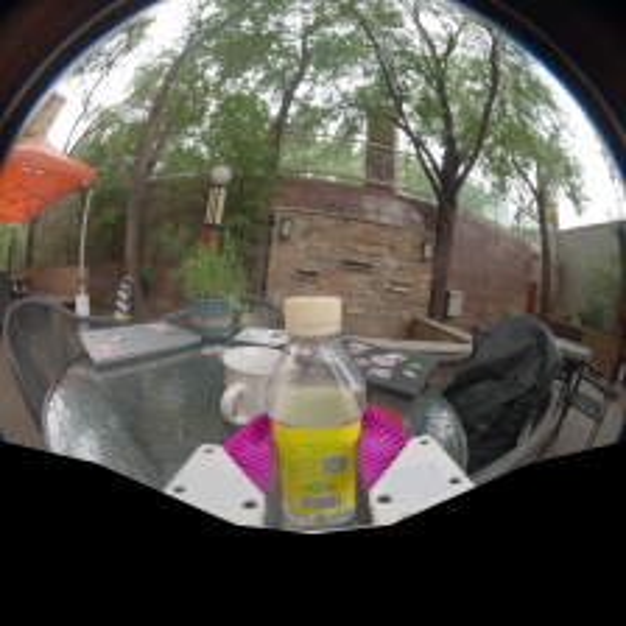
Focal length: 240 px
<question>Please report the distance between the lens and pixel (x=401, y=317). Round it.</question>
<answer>3.71 m</answer>
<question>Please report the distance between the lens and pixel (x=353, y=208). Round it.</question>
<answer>3.38 m</answer>
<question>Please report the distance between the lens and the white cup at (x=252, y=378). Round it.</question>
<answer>0.27 m</answer>
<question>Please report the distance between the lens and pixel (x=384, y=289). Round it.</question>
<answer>3.61 m</answer>
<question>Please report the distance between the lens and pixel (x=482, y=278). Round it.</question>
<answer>3.70 m</answer>
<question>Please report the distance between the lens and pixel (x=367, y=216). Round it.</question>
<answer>3.42 m</answer>
